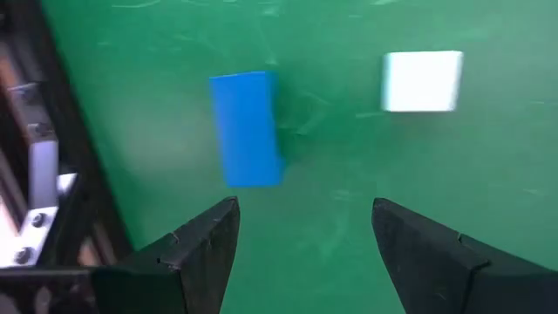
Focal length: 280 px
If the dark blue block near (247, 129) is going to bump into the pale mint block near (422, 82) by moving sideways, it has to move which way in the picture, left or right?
right
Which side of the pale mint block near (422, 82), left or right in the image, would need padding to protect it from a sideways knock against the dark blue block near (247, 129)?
left
